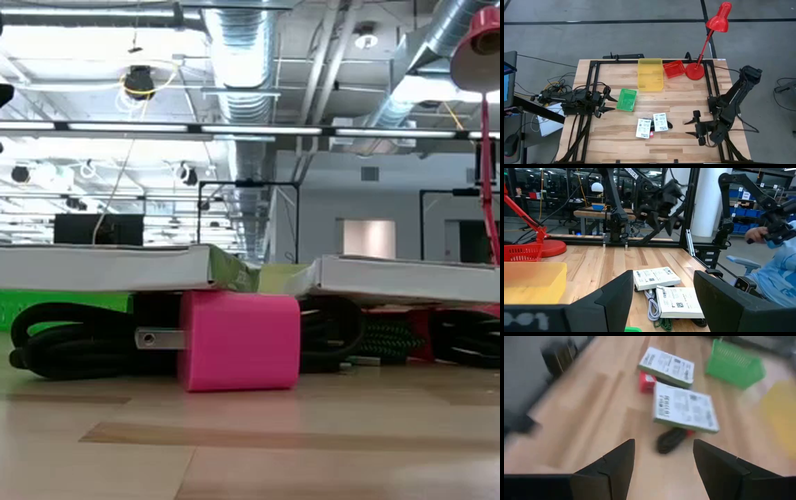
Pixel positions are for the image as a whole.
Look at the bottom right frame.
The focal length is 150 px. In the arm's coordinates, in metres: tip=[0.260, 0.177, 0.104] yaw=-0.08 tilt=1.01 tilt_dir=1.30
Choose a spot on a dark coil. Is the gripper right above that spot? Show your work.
Dark coil: pixel (670, 439)
Where the gripper would land: (632, 482)
Offset right in the picture ≈ 0.054 m
Offset up in the picture ≈ 0.067 m
Picture right, in the arm's axes = (cos(yaw), sin(yaw)) = (cos(-0.08), sin(-0.08)) = (0.997, -0.080)
Picture up, in the arm's axes = (-sin(yaw), cos(yaw)) = (0.080, 0.997)
Move = offset right * picture right + offset up * picture up = 0.054 * (0.997, -0.080) + 0.067 * (0.080, 0.997) = (0.059, 0.062) m
Goal = tip + move = (0.260, 0.177) + (0.059, 0.062) = (0.319, 0.239) m
Distance to move = sqrt(0.059^2 + 0.062^2) = 0.086 m
Lined up (within 0.02 m)? 0.086 >= 0.02, so no
